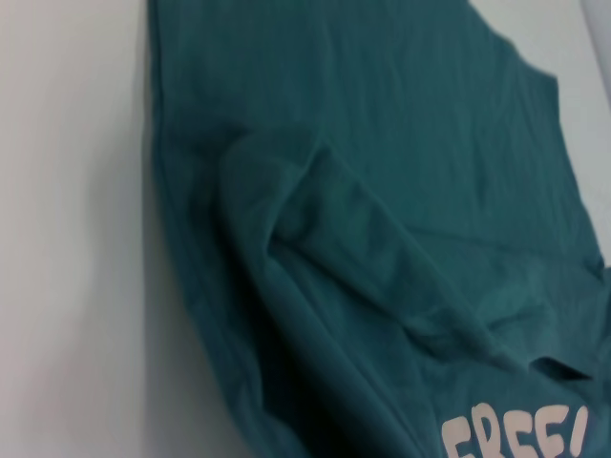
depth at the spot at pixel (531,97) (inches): 24
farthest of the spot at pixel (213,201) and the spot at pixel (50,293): spot at pixel (213,201)
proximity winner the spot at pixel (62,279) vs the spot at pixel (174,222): spot at pixel (62,279)
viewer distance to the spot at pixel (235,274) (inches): 10
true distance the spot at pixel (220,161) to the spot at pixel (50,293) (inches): 4
